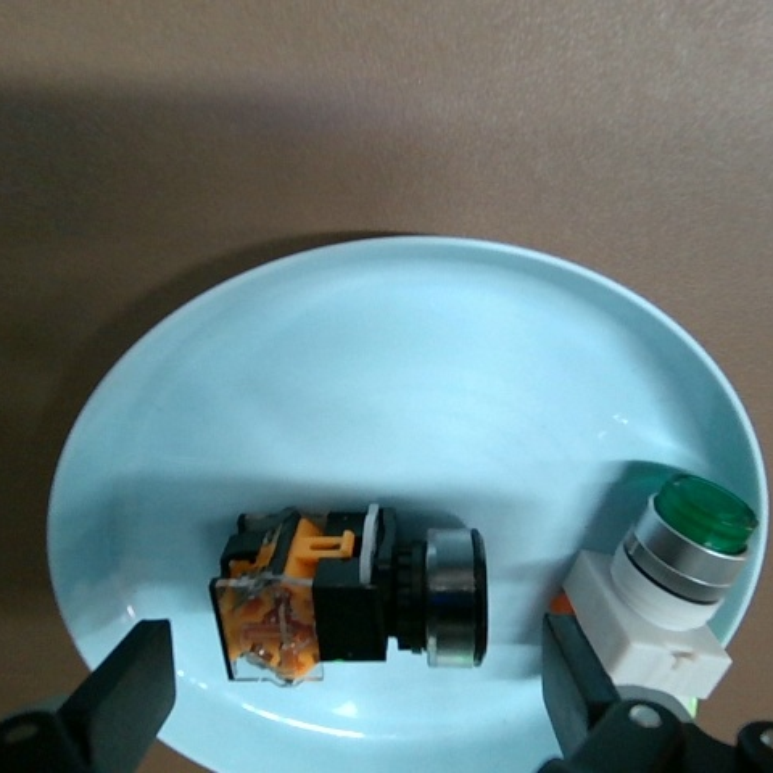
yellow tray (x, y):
Not in frame
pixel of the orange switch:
<348, 596>
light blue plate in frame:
Yes
